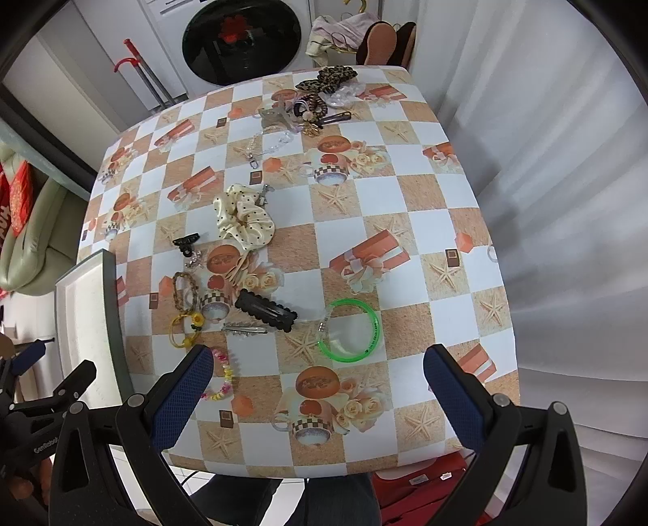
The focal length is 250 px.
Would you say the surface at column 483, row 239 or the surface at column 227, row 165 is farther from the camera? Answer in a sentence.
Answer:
Of the surface at column 483, row 239 and the surface at column 227, row 165, the one with the larger depth is the surface at column 227, row 165.
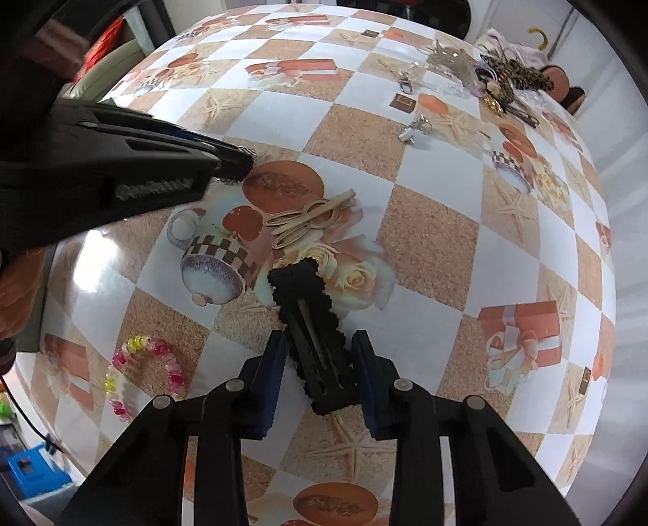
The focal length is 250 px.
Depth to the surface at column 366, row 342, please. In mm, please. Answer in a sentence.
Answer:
The distance between the camera and the surface at column 366, row 342 comes out to 110 mm.
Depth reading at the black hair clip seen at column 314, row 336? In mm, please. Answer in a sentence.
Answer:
The camera sees the black hair clip seen at column 314, row 336 at a depth of 121 mm.
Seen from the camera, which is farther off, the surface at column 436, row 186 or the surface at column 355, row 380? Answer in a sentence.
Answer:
Of the surface at column 436, row 186 and the surface at column 355, row 380, the camera is farther from the surface at column 436, row 186.
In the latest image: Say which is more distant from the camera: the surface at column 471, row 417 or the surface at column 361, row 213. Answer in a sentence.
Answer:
Seen from the camera, of the surface at column 471, row 417 and the surface at column 361, row 213 the further one is the surface at column 361, row 213.
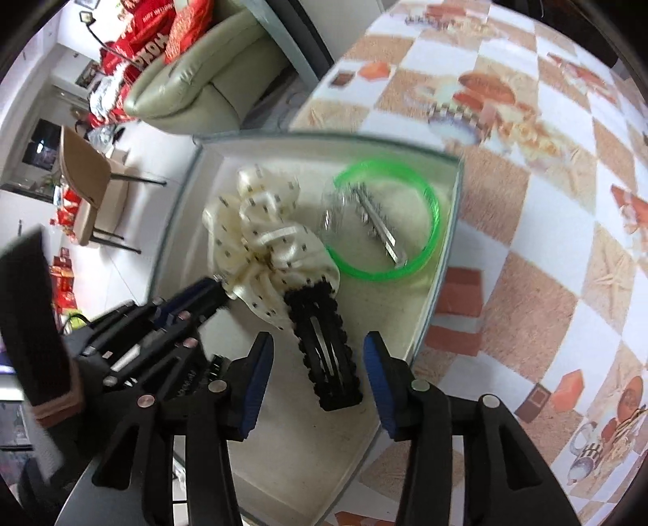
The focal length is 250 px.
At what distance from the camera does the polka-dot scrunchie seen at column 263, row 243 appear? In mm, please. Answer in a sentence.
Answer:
The polka-dot scrunchie seen at column 263, row 243 has a depth from the camera of 136 mm.
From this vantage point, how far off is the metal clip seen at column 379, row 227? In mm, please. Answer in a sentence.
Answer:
The metal clip seen at column 379, row 227 lies at roughly 148 mm from the camera.
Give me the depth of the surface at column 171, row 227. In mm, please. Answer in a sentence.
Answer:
The distance between the lens and the surface at column 171, row 227 is 189 mm.
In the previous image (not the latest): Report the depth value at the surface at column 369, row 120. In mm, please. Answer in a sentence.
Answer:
The surface at column 369, row 120 lies at roughly 163 mm from the camera.
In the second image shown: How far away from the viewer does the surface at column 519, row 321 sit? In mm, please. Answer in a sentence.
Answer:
In camera coordinates, the surface at column 519, row 321 has a depth of 127 mm.
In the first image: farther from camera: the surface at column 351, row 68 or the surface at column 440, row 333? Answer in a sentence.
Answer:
Of the surface at column 351, row 68 and the surface at column 440, row 333, the more remote from the camera is the surface at column 351, row 68.
